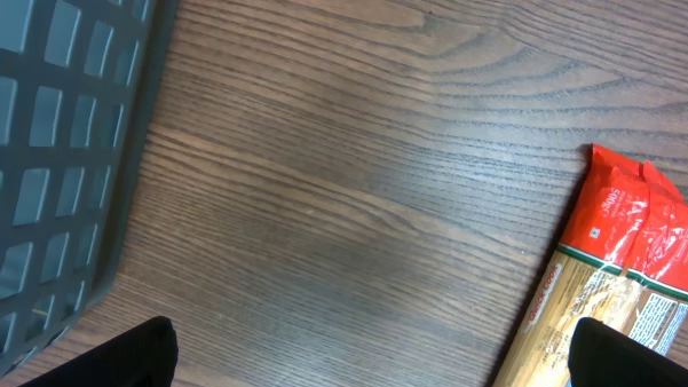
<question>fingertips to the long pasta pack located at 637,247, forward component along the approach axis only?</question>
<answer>4.5in ahead.</answer>
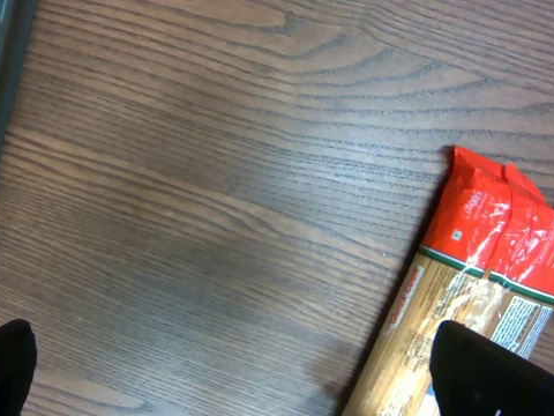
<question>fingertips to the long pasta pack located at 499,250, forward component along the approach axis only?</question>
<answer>4.3in ahead.</answer>
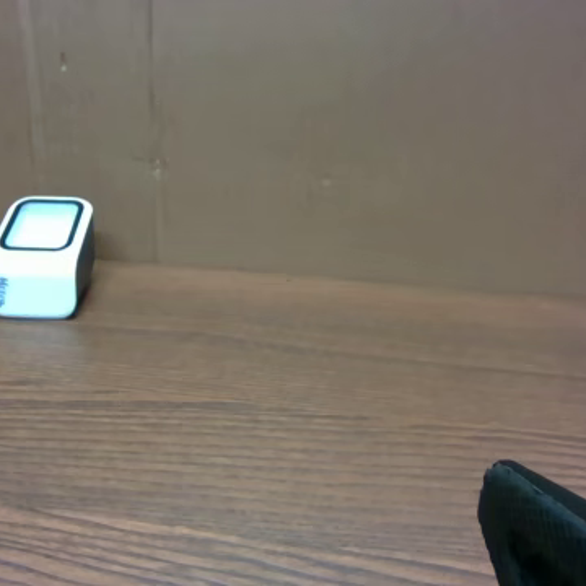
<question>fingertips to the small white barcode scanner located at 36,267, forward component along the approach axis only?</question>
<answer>15.1in ahead.</answer>
